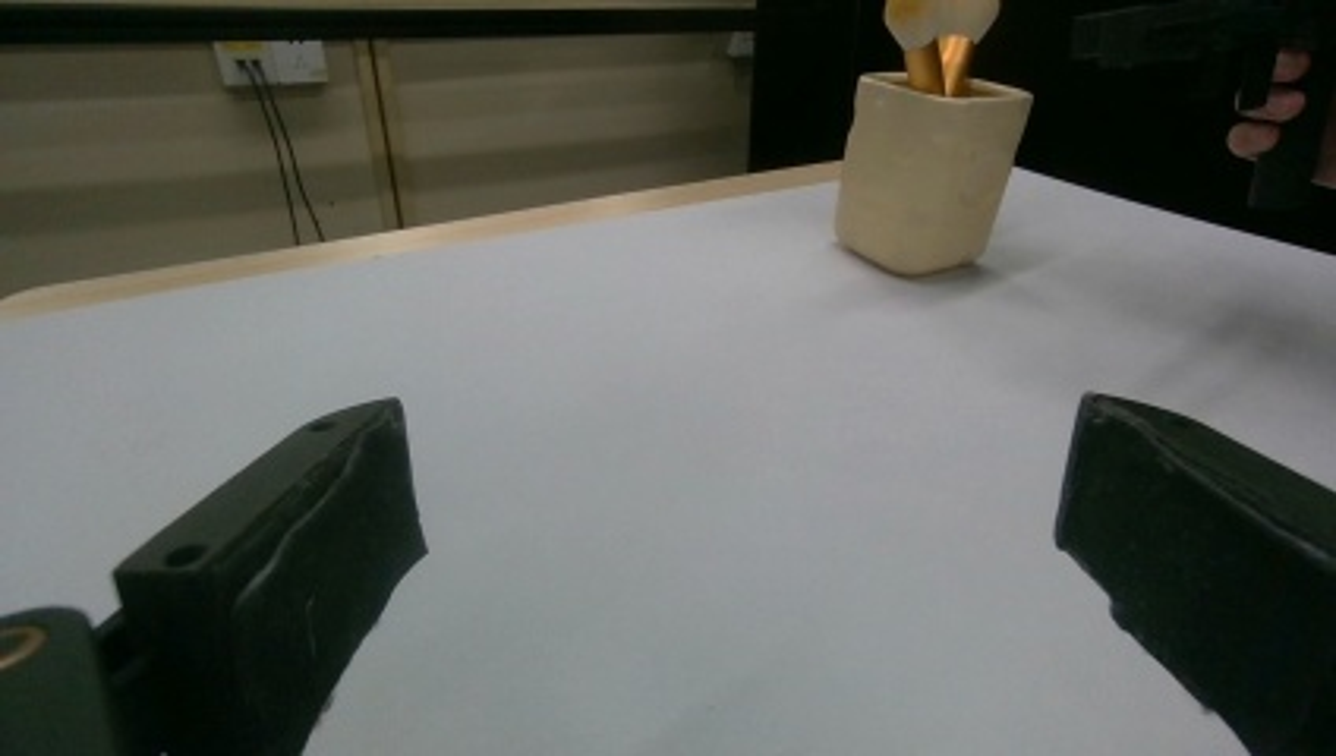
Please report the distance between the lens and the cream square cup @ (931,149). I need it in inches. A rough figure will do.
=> It's 15 inches away.
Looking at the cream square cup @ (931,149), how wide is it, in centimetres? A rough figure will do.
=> About 10 centimetres across.
